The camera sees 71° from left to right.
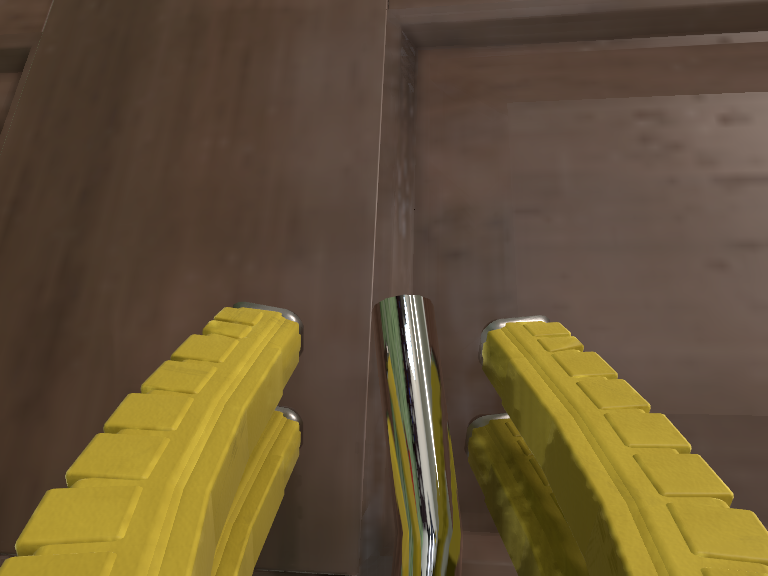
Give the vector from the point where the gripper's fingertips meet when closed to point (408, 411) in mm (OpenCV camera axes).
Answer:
(5, 1, -18)

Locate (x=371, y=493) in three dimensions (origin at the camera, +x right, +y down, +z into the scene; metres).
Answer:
(-0.004, 0.069, 0.182)

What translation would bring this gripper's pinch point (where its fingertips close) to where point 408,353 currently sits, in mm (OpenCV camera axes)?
(5, -12, -12)

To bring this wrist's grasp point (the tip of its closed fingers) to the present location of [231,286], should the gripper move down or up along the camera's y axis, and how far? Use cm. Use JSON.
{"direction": "up", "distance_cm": 2.9}

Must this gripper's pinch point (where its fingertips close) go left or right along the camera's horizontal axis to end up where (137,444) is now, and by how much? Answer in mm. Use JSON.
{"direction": "left", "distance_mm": 41}

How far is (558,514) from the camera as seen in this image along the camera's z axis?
11.9 centimetres

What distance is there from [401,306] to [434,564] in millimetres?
59

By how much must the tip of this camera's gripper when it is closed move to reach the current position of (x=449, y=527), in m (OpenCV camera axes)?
(0.013, 0.023, -0.028)

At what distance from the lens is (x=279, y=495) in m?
0.132

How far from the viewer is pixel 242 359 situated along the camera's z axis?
4.46 inches

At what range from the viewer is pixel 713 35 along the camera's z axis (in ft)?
0.805

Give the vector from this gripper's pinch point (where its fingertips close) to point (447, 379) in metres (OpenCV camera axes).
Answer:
(0.022, 0.006, 0.057)

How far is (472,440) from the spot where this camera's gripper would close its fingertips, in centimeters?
2.7

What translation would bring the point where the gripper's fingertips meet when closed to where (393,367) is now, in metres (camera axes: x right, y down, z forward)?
(0.001, -0.009, -0.012)

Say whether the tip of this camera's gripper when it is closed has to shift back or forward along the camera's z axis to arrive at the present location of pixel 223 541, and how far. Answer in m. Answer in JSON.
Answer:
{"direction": "back", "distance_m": 0.036}

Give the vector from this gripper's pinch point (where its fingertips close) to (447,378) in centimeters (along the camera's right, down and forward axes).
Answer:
(2.2, 0.6, 5.7)

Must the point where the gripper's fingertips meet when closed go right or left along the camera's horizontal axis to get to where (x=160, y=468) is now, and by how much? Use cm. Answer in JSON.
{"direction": "left", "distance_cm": 3.5}

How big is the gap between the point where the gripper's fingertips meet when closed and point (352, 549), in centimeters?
6.5

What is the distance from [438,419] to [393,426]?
1.1 centimetres
